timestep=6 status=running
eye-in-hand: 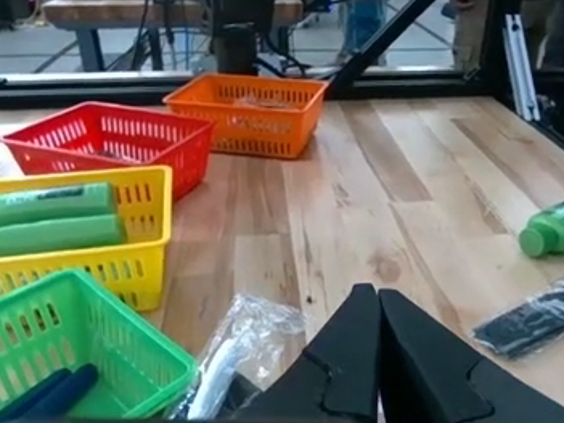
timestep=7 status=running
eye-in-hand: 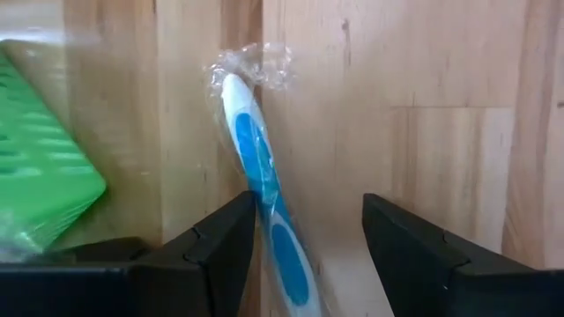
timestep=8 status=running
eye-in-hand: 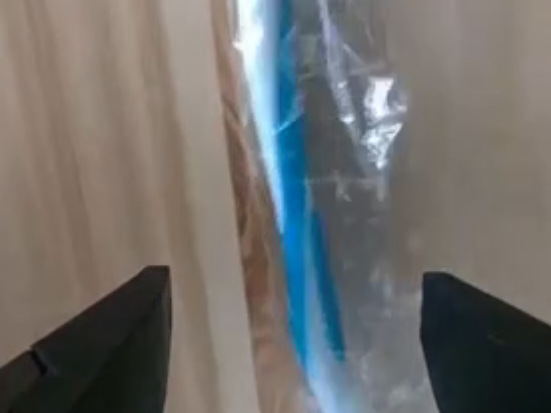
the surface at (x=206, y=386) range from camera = 139 millimeters
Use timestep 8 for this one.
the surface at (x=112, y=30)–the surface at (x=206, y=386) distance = 77 millimeters
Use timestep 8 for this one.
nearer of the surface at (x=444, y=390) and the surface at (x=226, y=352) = the surface at (x=444, y=390)
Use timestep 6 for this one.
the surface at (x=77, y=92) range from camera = 879 millimeters
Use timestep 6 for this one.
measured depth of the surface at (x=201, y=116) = 652 millimeters
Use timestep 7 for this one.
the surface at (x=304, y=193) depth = 110 millimeters
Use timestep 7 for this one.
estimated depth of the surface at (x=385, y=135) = 103 millimeters
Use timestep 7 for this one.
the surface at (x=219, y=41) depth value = 110 millimeters
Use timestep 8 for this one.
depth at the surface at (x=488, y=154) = 130 millimeters
